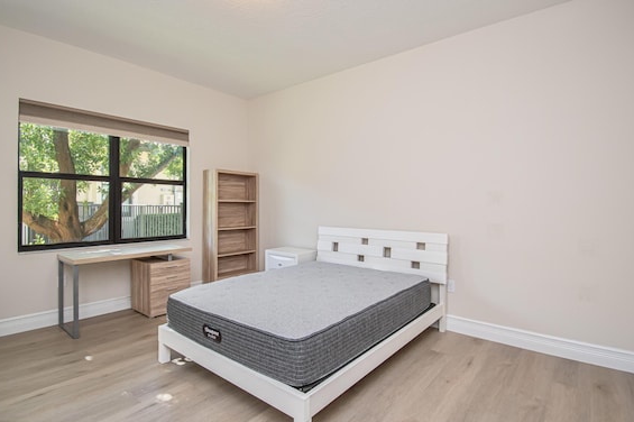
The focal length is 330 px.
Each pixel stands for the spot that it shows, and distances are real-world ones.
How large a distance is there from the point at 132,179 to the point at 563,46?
4.16m

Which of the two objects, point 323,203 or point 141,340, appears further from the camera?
point 323,203

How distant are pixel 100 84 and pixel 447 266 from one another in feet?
12.3

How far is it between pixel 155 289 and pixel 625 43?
4276 millimetres

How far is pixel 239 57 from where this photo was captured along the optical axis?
129 inches

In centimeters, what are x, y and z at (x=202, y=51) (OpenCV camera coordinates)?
(-110, -154, 312)

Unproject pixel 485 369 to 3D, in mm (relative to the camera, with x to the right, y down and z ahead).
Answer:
(1139, 1073, 2278)

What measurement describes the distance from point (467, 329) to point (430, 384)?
0.99 metres

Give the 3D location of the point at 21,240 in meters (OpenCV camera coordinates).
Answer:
(-2.63, 0.26, 2.91)

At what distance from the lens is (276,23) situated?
104 inches

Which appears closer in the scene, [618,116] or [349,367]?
[349,367]

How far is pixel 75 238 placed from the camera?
10.8 ft

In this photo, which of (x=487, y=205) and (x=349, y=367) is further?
(x=487, y=205)

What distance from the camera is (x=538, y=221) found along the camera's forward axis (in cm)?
256

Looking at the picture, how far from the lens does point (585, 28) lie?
7.70ft

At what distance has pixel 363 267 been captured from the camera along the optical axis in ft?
10.9

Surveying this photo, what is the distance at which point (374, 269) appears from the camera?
3.19 metres

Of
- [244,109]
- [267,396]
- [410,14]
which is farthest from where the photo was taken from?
[244,109]

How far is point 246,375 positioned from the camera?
172 cm

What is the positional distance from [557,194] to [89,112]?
13.7 feet

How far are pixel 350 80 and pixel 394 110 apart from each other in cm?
66

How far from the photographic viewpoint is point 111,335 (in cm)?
282

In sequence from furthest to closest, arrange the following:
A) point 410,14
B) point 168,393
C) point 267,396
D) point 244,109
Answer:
point 244,109
point 410,14
point 168,393
point 267,396
